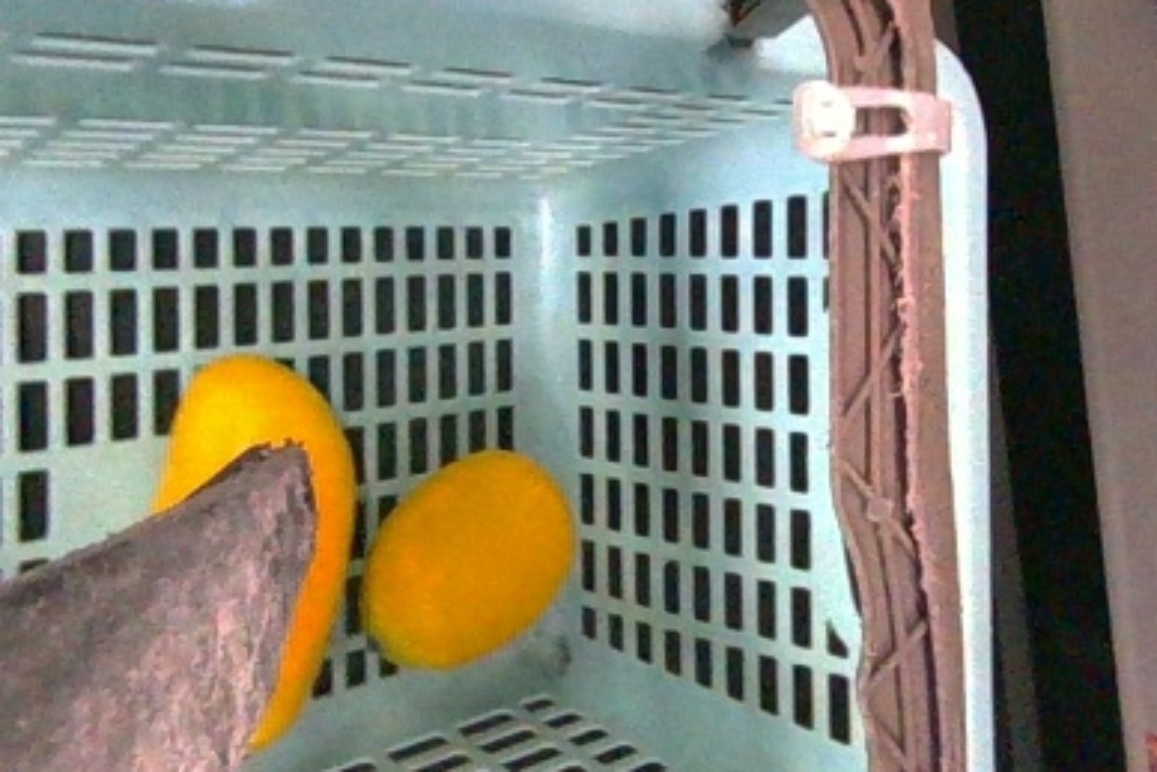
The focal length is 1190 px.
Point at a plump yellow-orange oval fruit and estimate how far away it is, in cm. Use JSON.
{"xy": [469, 561], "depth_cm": 45.3}
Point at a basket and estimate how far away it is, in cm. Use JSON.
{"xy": [687, 299], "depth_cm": 44.4}
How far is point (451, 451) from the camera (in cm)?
48.6
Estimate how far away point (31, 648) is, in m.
0.073
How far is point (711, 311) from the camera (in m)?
0.437
